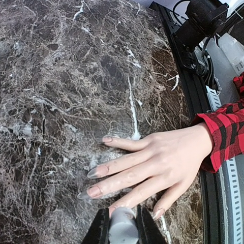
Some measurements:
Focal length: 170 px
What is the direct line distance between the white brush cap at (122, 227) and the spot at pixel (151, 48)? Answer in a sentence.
Measured point to point, the white brush cap at (122, 227) and the spot at pixel (151, 48) are 13.2 inches apart.

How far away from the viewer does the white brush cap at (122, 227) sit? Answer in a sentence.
Along the camera's viewing axis, the white brush cap at (122, 227) is 2.7 inches out.

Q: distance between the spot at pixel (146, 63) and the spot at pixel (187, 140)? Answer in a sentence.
As the crow flies, the spot at pixel (146, 63) to the spot at pixel (187, 140) is 6.3 inches.

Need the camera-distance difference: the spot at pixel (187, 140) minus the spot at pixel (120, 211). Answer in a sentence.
The distance from the camera to the spot at pixel (187, 140) exceeds that to the spot at pixel (120, 211) by 5.3 inches.

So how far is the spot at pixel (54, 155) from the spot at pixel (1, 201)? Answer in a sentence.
The vector from the spot at pixel (54, 155) to the spot at pixel (1, 201) has a length of 2.9 inches.

